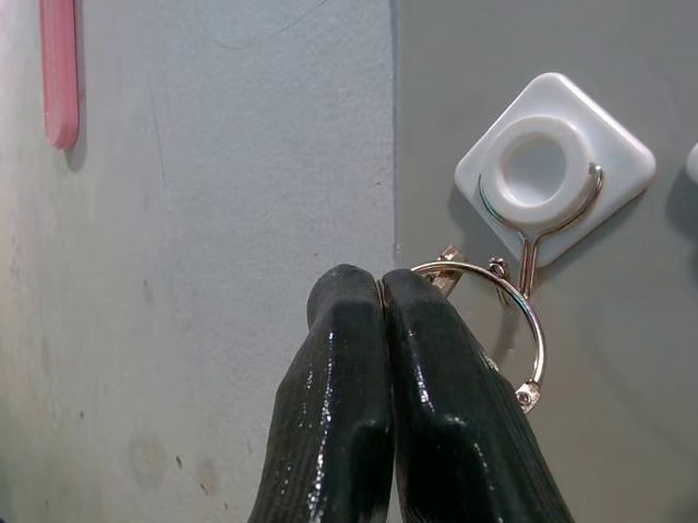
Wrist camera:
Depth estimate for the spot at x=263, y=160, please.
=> 21.5 cm
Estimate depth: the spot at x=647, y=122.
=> 9.8 cm
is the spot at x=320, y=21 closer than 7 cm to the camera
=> no
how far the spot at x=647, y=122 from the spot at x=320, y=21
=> 13.1 cm
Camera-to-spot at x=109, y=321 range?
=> 41.1 cm
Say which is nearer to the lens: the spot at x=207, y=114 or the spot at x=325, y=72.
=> the spot at x=325, y=72
